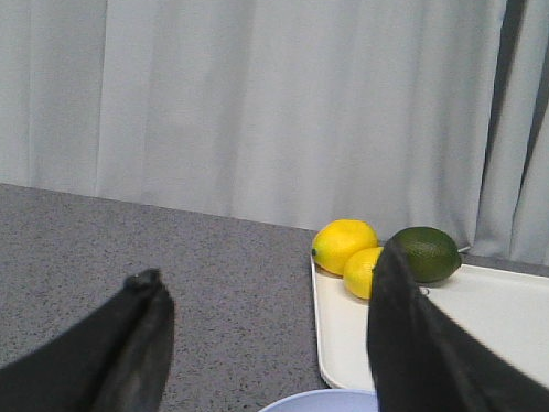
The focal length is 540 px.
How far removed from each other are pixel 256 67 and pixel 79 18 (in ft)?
0.728

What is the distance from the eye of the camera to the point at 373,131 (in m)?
0.708

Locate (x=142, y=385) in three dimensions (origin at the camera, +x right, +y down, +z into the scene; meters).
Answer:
(-0.023, 0.031, 0.095)

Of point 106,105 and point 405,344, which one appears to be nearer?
point 405,344

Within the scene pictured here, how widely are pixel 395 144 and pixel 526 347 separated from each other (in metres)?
0.288

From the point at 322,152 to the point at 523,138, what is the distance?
0.852ft

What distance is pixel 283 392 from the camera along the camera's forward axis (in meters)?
0.460

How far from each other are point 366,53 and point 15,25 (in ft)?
1.426

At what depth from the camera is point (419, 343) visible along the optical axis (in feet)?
0.312

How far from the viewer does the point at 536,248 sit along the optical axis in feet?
2.532

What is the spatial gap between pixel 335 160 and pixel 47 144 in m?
0.384

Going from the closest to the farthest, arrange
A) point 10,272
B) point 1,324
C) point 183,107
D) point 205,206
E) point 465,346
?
point 465,346, point 1,324, point 10,272, point 183,107, point 205,206

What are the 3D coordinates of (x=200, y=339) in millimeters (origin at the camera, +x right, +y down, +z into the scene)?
(-69, 124, 507)

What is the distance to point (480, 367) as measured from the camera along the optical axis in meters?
0.081

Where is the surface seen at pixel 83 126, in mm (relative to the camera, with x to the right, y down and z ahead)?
(-251, -105, 714)

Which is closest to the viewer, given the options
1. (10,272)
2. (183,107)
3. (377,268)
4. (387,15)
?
(377,268)

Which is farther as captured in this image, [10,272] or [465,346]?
[10,272]

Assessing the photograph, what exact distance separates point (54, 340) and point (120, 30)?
0.647m

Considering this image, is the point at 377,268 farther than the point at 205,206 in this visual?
No

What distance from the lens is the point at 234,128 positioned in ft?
2.358

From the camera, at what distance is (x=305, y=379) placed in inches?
18.89

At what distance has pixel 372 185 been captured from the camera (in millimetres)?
740

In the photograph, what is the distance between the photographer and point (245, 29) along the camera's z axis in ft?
2.204
